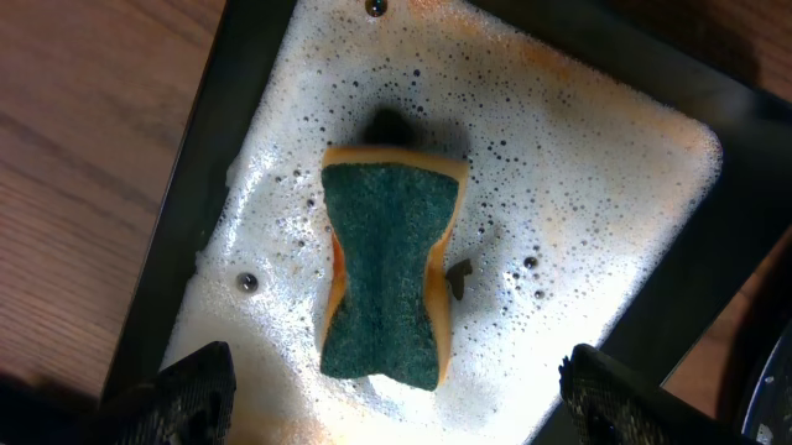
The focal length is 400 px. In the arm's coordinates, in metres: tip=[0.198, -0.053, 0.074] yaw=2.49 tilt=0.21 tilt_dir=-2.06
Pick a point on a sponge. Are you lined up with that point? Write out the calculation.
Sponge: pixel (390, 279)
Spot straight below the gripper: (400, 283)
Error right in the image ≈ -0.004 m
Error up in the image ≈ 0.001 m
Image right, in the arm's axes = (cos(yaw), sin(yaw)) = (cos(2.49), sin(2.49)) = (-0.795, 0.606)
Image up, in the arm's axes = (-sin(yaw), cos(yaw)) = (-0.606, -0.795)
Move = error right · image right + error up · image up = -0.004 · (-0.795, 0.606) + 0.001 · (-0.606, -0.795) = (0.003, -0.003) m
Goal = tip + move = (0.198, -0.053) + (0.003, -0.003) = (0.201, -0.056) m
Length of the move = √(0.003² + (-0.003)²) = 0.004 m
Lined up (within 0.02 m)? 0.004 < 0.02, so yes
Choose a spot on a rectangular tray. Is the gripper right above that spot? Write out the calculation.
Rectangular tray: pixel (206, 150)
Spot straight below the gripper: (400, 283)
Error right in the image ≈ -0.077 m
Error up in the image ≈ 0.045 m
Image right, in the arm's axes = (cos(yaw), sin(yaw)) = (cos(2.49), sin(2.49)) = (-0.795, 0.606)
Image up, in the arm's axes = (-sin(yaw), cos(yaw)) = (-0.606, -0.795)
Move = error right · image right + error up · image up = -0.077 · (-0.795, 0.606) + 0.045 · (-0.606, -0.795) = (0.034, -0.082) m
Goal = tip + move = (0.198, -0.053) + (0.034, -0.082) = (0.232, -0.135) m
Length of the move = √(0.034² + (-0.082)²) = 0.089 m
Lined up (within 0.02 m)? 0.089 ≥ 0.02, so no
